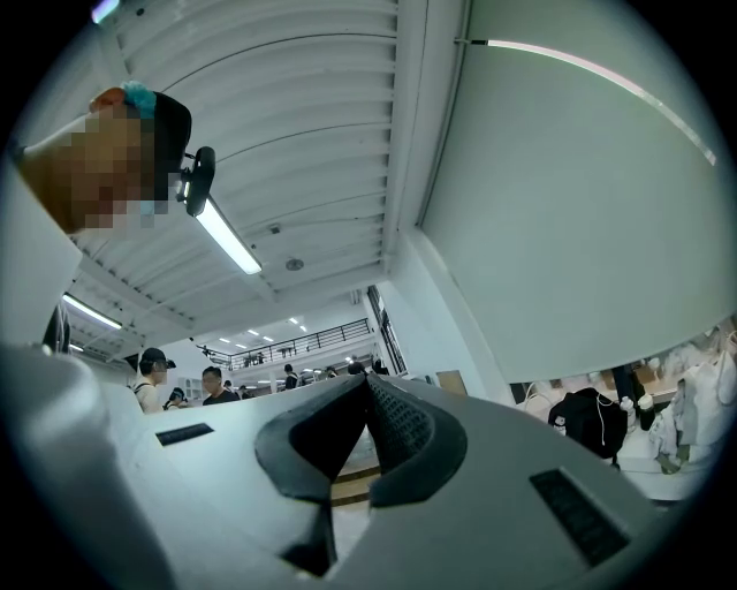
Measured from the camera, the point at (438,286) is 1.52 m away.
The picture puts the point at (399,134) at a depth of 1.06 m.
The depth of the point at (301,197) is 1.45 m.
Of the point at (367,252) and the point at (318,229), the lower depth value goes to the point at (318,229).
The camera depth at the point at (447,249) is 1.50 m.
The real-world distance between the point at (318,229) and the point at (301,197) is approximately 0.45 m.
